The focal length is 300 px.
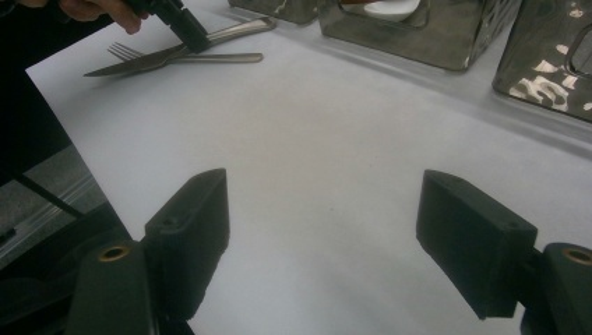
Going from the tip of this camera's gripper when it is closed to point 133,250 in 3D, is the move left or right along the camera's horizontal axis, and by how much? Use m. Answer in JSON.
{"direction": "left", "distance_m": 0.044}

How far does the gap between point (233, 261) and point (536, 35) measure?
0.222 metres

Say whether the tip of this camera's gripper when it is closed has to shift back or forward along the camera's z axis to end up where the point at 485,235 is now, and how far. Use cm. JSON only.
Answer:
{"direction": "back", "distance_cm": 4.1}

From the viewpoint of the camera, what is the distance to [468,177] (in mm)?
185

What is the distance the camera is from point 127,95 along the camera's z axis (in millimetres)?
328

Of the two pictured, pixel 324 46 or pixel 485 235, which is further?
pixel 324 46

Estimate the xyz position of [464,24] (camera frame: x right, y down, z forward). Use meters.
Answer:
(0.116, -0.099, 0.208)

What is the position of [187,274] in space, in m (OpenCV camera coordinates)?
(-0.024, 0.024, 0.067)

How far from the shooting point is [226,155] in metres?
0.241

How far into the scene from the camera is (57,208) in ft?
4.193

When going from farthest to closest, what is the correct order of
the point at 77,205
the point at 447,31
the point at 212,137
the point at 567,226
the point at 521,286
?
1. the point at 77,205
2. the point at 212,137
3. the point at 447,31
4. the point at 567,226
5. the point at 521,286

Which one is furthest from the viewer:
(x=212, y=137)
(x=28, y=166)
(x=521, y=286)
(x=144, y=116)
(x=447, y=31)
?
(x=28, y=166)

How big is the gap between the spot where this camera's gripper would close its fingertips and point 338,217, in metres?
0.082

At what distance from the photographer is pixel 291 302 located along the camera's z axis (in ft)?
0.539

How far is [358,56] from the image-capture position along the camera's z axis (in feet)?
0.919

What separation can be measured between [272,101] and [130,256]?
220mm

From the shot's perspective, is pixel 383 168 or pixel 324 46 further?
pixel 324 46

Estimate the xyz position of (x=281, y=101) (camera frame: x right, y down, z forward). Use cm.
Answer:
(-1.2, -5.8, 26.7)

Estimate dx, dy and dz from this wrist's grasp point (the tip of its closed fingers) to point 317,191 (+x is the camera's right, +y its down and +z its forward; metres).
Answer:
(0.006, 0.010, 0.090)

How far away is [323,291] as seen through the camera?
0.164 metres

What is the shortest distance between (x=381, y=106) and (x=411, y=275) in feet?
0.426

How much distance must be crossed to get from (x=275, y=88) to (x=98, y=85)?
0.228m

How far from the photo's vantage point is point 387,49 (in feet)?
0.872

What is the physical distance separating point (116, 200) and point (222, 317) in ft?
0.447

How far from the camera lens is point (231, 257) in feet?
0.617

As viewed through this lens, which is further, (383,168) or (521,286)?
(383,168)

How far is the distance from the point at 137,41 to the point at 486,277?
463 millimetres
